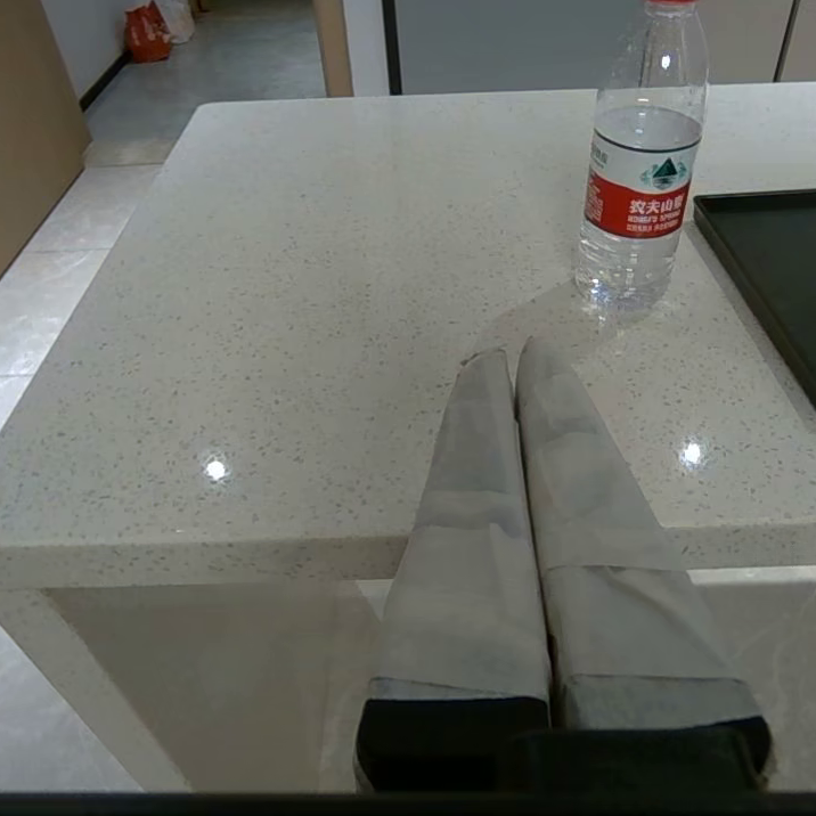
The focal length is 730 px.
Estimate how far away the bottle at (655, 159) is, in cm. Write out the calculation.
True size ≈ 6.2 cm
Edges: (589, 148), (695, 167)
Size in pixels = sqrt((695 - 589)^2 + (167 - 148)^2) = 108 px
Distance from the camera = focal length * true size / size in pixels = 730 * 6.2 / 108 = 41.9 cm
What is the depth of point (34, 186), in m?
2.64
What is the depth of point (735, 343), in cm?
46.8
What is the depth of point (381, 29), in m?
1.94
